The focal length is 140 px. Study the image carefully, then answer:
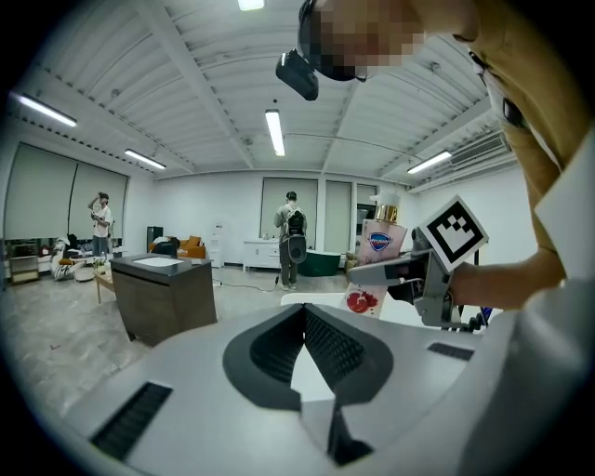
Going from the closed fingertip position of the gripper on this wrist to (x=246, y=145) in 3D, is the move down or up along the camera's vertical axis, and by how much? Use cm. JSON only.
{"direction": "up", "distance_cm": 208.1}

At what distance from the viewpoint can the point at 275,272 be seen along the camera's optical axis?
9.998ft

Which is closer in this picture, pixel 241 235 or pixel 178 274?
pixel 178 274

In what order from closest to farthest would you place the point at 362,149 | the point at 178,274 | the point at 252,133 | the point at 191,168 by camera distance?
the point at 178,274, the point at 252,133, the point at 362,149, the point at 191,168

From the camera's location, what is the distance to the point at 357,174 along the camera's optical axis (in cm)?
366.9

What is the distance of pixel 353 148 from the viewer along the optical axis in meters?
2.789

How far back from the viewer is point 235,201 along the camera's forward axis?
352.3 cm

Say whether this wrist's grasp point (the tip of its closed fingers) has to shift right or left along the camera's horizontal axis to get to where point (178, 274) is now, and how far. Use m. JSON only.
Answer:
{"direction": "left", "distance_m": 0.739}

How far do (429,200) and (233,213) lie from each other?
558.7 cm

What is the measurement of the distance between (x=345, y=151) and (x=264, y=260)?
3.257 metres

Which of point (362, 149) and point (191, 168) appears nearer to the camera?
point (362, 149)

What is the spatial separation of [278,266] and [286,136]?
9.351 ft

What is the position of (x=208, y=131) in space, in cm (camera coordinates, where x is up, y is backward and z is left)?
(200.4, -203.3, 177.5)

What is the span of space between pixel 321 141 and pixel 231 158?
237.7 centimetres

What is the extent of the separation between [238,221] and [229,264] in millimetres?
1214

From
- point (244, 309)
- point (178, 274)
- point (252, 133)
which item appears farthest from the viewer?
point (252, 133)

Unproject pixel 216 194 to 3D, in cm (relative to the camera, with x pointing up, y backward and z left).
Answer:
(112.4, -345.8, 235.1)

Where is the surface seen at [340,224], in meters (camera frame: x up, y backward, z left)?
(0.297, -3.821, -1.126)

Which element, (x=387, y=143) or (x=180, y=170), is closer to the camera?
(x=387, y=143)

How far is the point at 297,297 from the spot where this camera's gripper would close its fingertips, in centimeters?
85.0

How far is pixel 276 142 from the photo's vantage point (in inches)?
88.10

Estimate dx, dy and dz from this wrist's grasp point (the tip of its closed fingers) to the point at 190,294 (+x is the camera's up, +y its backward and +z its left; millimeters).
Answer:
(-350, -650, 759)

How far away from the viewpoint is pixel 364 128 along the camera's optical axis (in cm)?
209.0

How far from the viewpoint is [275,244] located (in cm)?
319.3

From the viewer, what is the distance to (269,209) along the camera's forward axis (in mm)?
3691

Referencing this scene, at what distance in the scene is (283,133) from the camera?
7.771 ft

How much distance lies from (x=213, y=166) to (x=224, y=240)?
210.6 cm
